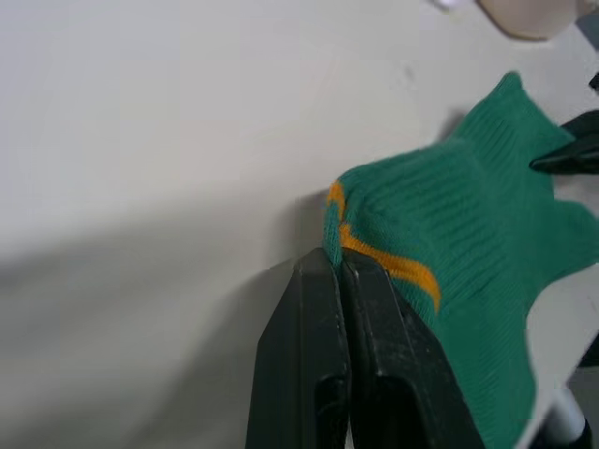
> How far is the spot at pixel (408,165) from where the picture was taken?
about 0.119 metres
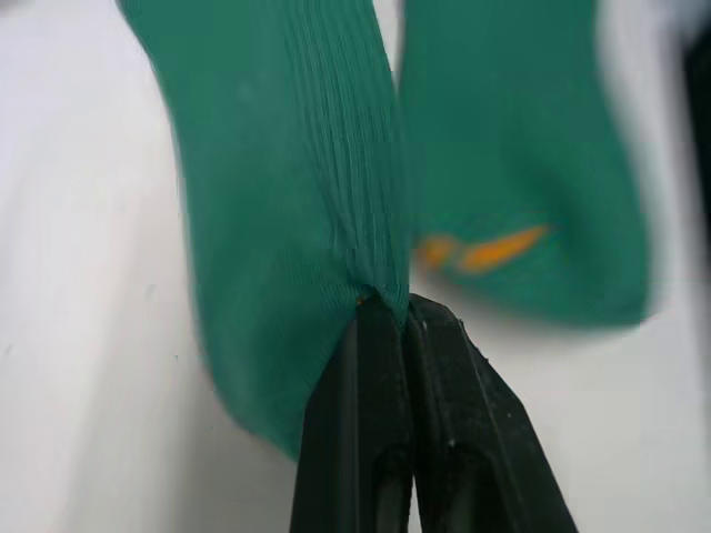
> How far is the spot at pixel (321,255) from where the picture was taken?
about 0.101 metres
